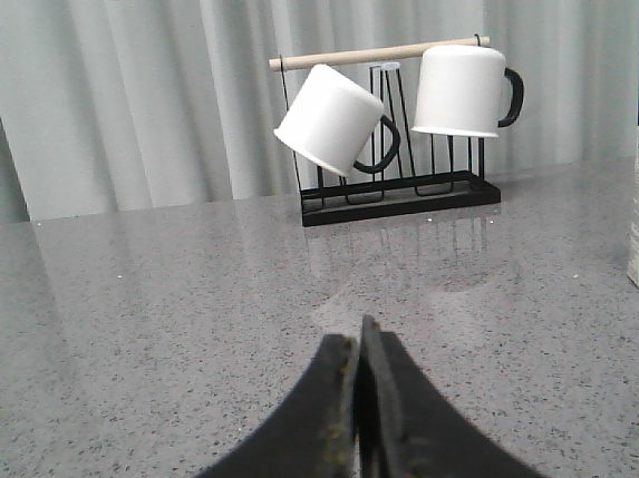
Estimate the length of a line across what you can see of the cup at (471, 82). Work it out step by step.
Real span ≈ 8.5 cm
Opposite edges: (465, 135), (476, 47)
Apparent span = √((476 - 465)² + (135 - 47)²) = 89 px
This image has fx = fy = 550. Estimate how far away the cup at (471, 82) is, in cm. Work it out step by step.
Distance from the camera = focal length × real span / apparent span = 550 × 8.5 / 89 = 52.5 cm
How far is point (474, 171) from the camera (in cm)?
75.3
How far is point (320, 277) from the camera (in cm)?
46.4
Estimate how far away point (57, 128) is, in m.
0.740
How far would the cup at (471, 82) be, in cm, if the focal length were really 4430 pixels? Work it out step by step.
Distance from the camera = focal length × real span / apparent span = 4430 × 8.5 / 89 = 423.1 cm
